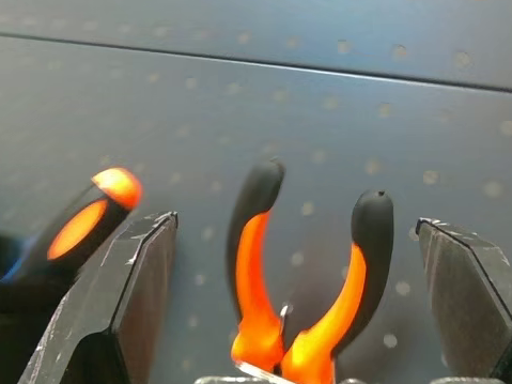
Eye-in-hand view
What's the physical length of the slim red-handled screwdriver located at (57,251)? [millimeters]

62 mm.

Measure the orange-and-black-handled pliers located at (304,364) to the slim red-handled screwdriver located at (57,251), straight line. [millimeters]

116 mm.

Tell me if the slim red-handled screwdriver located at (57,251) is wider than 12 mm. Yes or no?

Yes.

